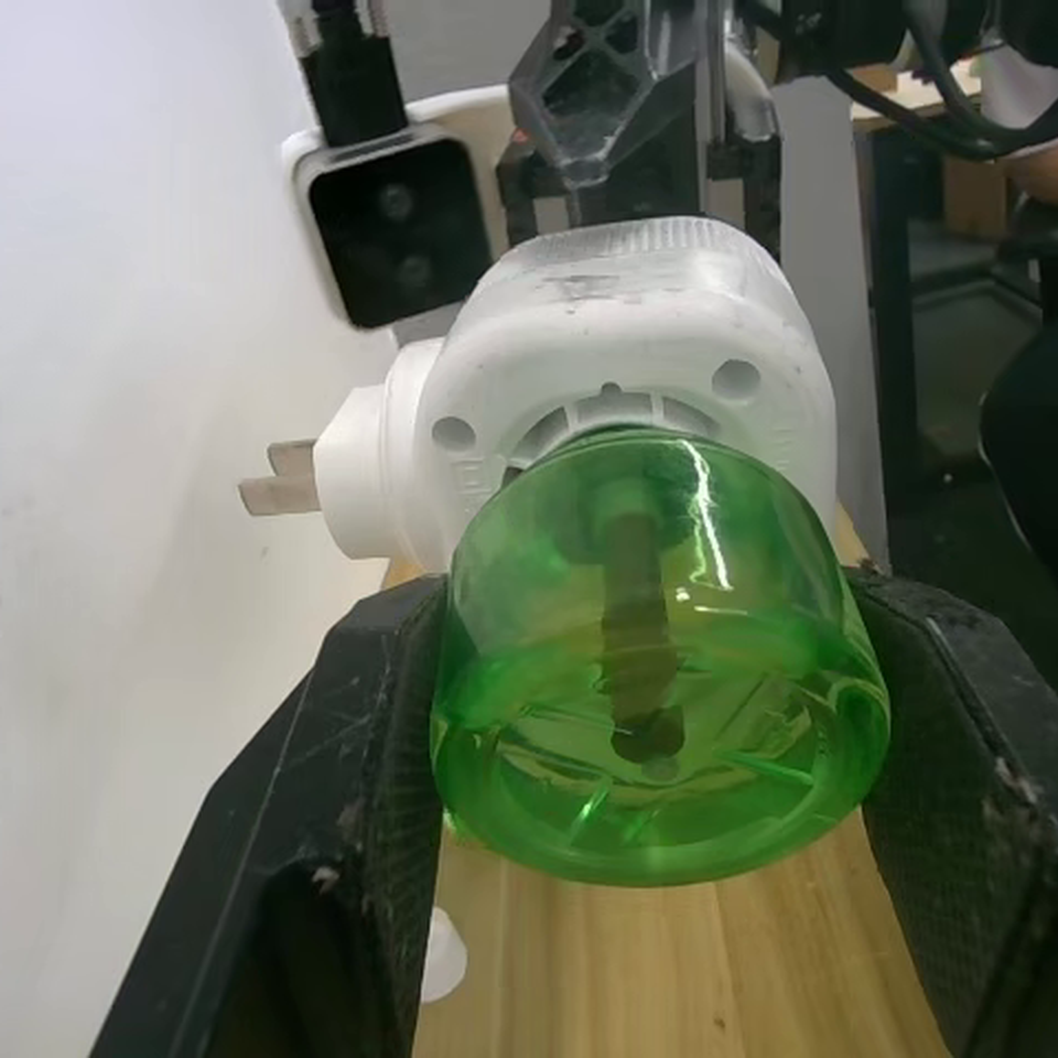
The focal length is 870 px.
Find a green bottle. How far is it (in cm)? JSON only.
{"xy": [662, 706], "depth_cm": 7.6}
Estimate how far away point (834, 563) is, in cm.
8.5
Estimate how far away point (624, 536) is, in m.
0.080
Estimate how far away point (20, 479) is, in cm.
28.7
